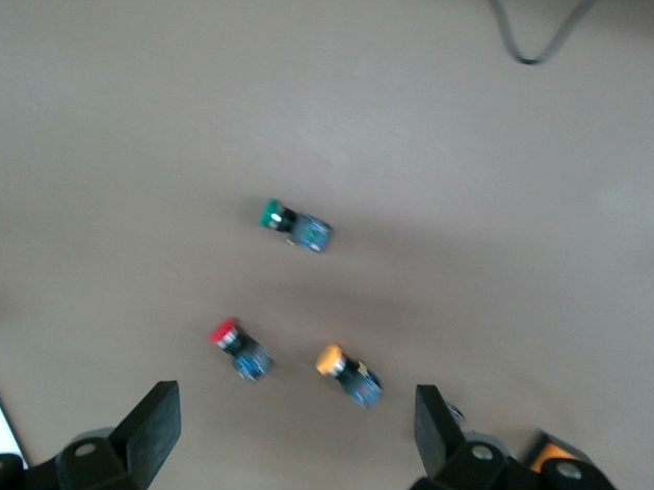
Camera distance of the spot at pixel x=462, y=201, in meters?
Roughly 0.474 meters.
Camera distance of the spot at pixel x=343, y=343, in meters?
Roughly 0.513 meters.
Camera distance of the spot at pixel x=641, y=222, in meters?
Roughly 0.464 meters.
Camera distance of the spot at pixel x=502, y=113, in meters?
Roughly 0.454 meters.
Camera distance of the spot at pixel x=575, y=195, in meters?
Roughly 0.463 meters.
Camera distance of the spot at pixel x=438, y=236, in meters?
Roughly 0.482 meters.
